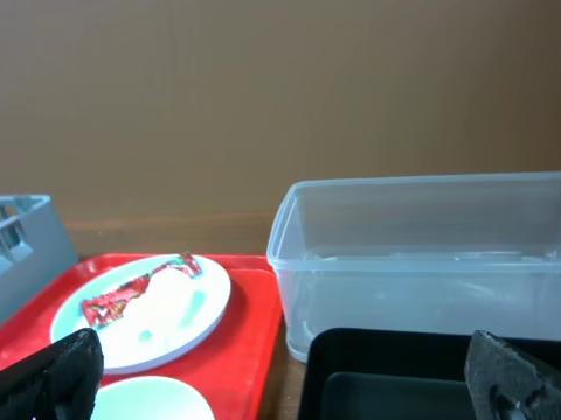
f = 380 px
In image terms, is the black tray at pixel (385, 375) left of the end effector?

No

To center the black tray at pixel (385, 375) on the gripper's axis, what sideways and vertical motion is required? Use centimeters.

The sideways and vertical offset from the gripper's axis to the black tray at pixel (385, 375) is 8.2 cm to the right and 18.2 cm down.

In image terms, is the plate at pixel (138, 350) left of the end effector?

Yes

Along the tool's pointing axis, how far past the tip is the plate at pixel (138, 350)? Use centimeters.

The plate at pixel (138, 350): 19.7 cm.

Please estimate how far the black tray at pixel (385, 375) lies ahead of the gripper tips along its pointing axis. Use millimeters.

The black tray at pixel (385, 375) is 155 mm ahead.

